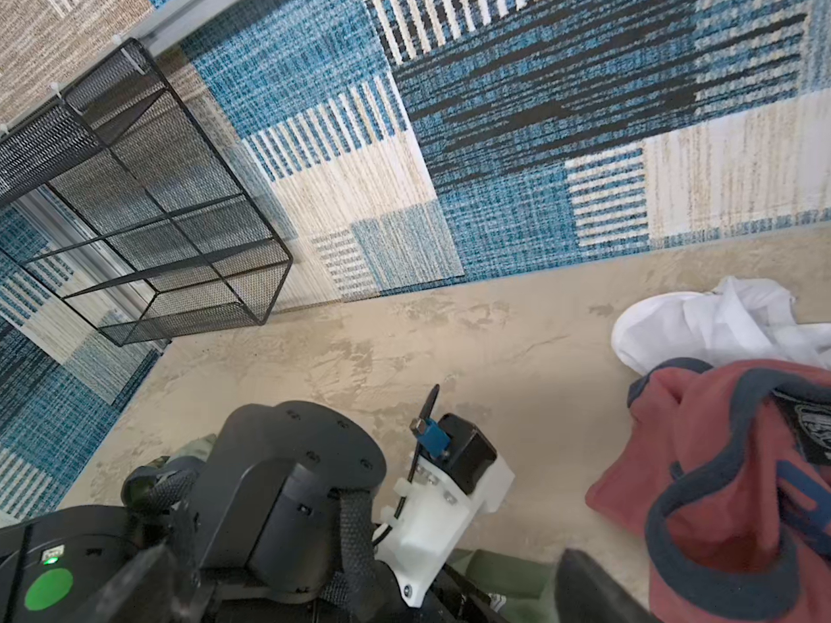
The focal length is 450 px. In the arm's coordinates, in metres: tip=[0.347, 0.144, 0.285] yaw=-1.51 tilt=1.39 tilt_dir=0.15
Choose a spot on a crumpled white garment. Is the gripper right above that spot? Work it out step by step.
Crumpled white garment: at (729, 328)
Going straight down, the gripper lands: below the picture
Gap right in the picture ≈ 0.205 m
Gap up in the picture ≈ 0.218 m
Picture right, in the arm's axes = (cos(yaw), sin(yaw)) = (cos(-1.51), sin(-1.51)) = (0.061, -0.998)
Picture up, in the arm's axes = (-sin(yaw), cos(yaw)) = (0.998, 0.061)
Move = gap right × picture right + gap up × picture up = 0.205 × (0.061, -0.998) + 0.218 × (0.998, 0.061) = (0.230, -0.191) m
New position = tip + move = (0.347, 0.144) + (0.230, -0.191) = (0.577, -0.047) m
Length of the move = √(0.230² + (-0.191)²) = 0.299 m
Lined up (within 0.02 m)? 0.299 ≥ 0.02, so no
